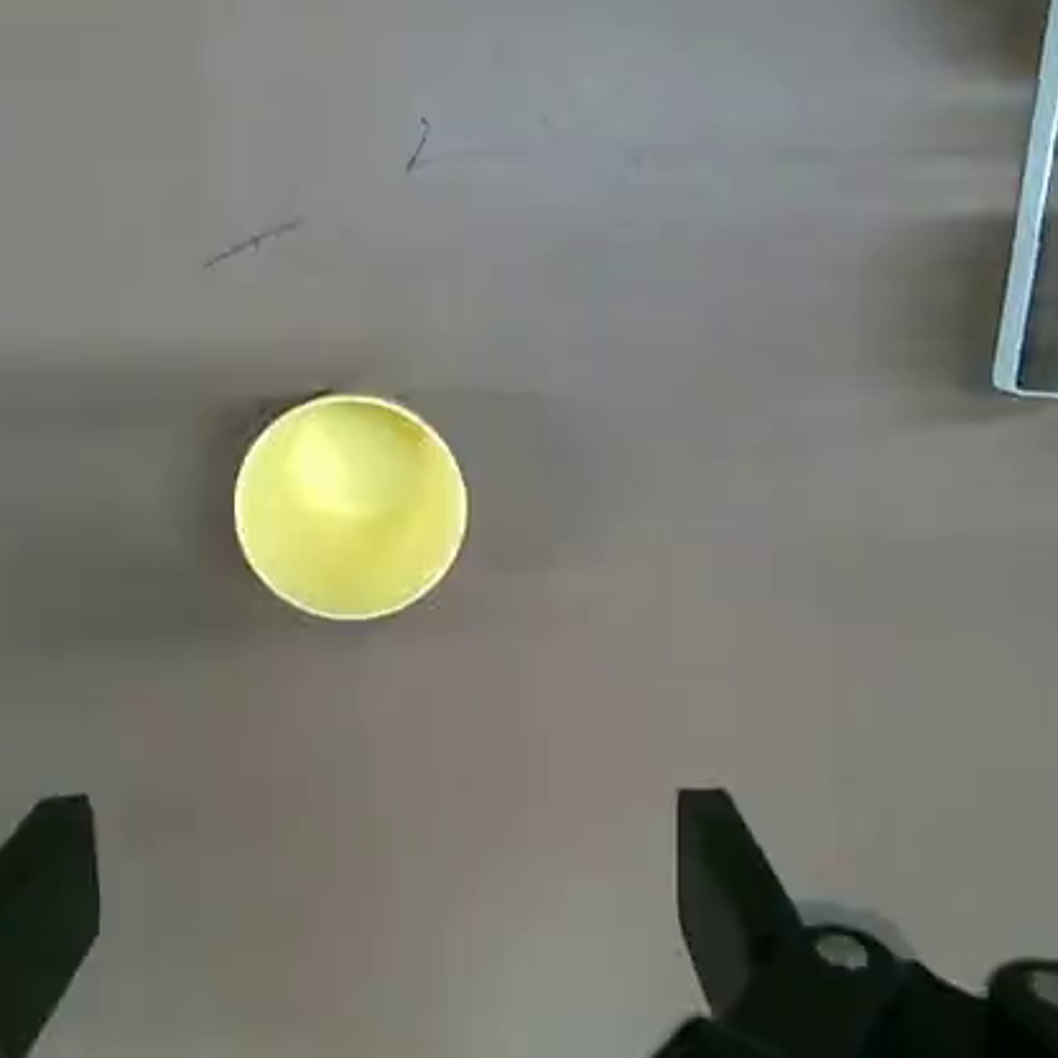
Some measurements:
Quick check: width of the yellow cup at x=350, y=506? That'd be about 7.8 centimetres.
